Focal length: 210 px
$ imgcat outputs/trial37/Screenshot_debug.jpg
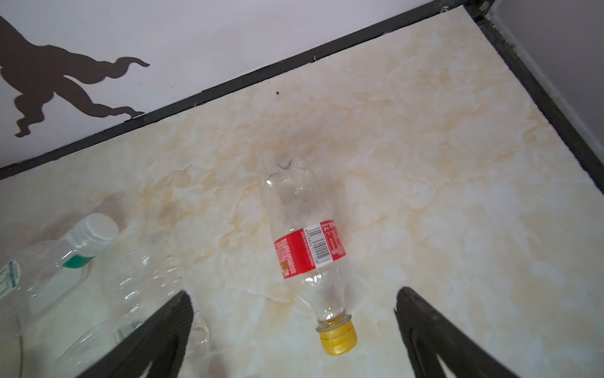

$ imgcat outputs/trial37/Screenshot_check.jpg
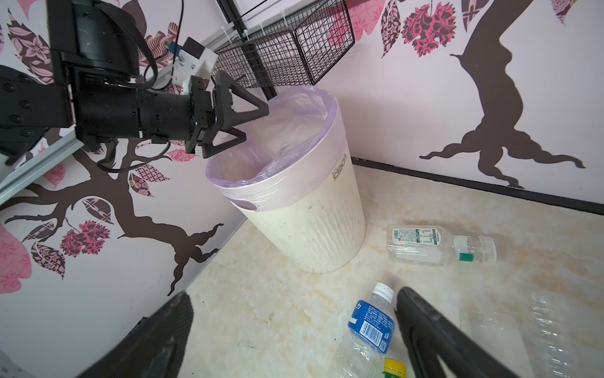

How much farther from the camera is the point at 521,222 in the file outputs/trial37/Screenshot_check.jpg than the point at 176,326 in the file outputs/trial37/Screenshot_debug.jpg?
30.2 cm

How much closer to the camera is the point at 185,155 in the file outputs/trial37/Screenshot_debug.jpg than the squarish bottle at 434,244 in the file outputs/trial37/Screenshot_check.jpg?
6.9 cm

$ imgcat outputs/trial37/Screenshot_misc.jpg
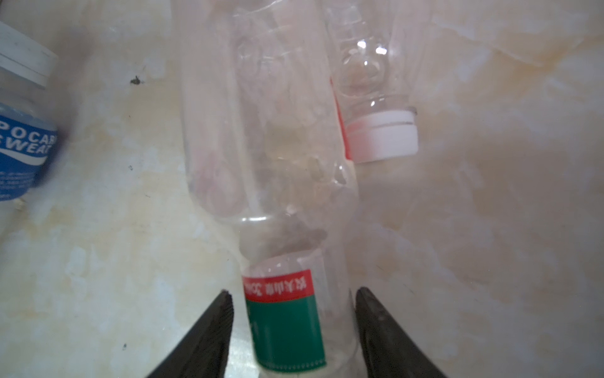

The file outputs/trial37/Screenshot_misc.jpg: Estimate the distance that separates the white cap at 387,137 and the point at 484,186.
6.6 cm

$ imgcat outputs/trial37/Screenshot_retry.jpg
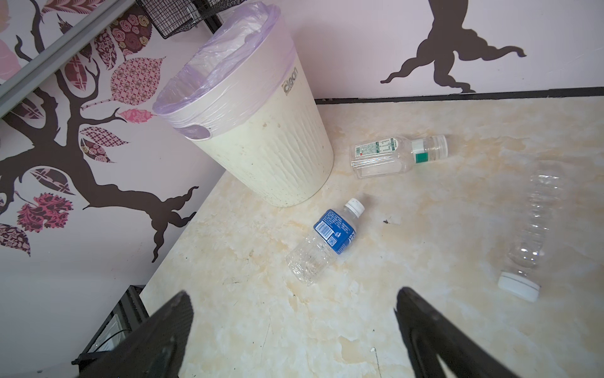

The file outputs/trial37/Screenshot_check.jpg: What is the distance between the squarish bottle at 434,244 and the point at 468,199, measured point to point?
16.8 cm

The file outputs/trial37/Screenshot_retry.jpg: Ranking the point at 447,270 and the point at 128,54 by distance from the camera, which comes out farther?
the point at 128,54

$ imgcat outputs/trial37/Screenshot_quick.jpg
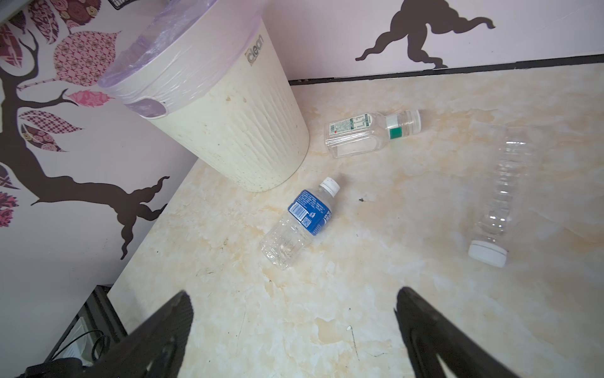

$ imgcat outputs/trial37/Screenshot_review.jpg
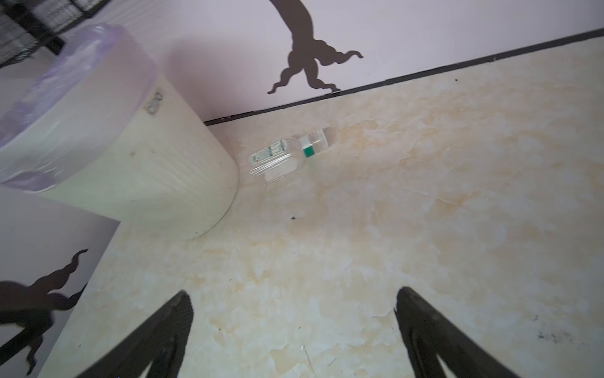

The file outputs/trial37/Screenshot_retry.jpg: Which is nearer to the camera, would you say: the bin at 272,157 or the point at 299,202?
the bin at 272,157

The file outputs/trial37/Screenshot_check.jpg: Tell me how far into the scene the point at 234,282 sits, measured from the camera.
56.8 cm

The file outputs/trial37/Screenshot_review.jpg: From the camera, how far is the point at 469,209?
29.4 cm

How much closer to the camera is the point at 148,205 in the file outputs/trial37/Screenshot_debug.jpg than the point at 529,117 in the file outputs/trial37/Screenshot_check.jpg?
8.6 cm

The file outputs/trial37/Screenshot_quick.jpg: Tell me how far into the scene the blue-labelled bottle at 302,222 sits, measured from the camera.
33.0 cm

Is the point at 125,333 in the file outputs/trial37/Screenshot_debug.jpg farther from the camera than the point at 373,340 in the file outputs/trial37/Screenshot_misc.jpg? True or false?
true

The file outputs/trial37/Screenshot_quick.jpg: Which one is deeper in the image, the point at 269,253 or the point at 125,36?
the point at 125,36

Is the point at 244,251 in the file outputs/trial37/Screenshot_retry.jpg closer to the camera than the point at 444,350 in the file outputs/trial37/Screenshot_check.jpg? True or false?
false

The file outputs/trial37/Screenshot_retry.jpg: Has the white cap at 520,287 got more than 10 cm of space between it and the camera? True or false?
true

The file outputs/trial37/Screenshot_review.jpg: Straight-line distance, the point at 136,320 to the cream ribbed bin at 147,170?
30.7 cm

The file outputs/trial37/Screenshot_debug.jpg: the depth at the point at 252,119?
29.4 cm

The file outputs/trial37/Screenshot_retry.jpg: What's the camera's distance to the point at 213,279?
49.3 cm

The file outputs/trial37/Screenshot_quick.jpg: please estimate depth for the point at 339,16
47.7 cm

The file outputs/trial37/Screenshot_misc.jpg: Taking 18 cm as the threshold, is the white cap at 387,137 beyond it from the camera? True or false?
false

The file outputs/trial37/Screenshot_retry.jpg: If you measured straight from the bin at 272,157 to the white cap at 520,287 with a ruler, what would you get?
36.8 cm

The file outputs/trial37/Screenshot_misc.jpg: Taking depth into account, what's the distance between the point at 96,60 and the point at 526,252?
29.4 cm

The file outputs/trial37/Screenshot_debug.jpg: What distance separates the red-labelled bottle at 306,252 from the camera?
17.7 cm

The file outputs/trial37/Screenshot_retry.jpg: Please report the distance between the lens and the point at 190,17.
59.5 cm

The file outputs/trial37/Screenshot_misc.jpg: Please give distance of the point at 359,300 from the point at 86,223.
17.3 cm

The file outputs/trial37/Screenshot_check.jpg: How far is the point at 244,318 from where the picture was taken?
49.1 cm

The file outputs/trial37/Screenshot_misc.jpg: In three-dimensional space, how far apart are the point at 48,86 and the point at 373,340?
26.3 cm

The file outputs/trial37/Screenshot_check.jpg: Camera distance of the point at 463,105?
42.3 cm

